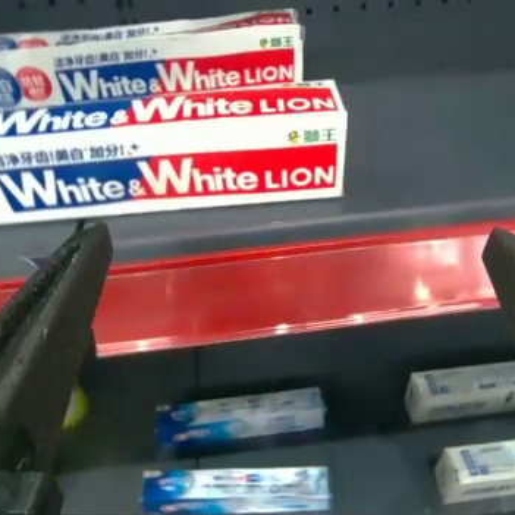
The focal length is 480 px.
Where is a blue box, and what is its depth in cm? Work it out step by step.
Position in the image: (270, 490)
Endpoints: (142, 494), (327, 489)
Size in the image = √((327 - 142)² + (494 - 489)²) = 185 px
Actual size ≈ 19.9 cm
Depth = focal length · actual size / size in the image = 480 · 19.9 / 185 = 51.6 cm
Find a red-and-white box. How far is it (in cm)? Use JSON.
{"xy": [228, 147], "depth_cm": 20.5}
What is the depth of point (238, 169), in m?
0.212
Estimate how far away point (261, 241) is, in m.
0.214
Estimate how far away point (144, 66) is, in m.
0.294
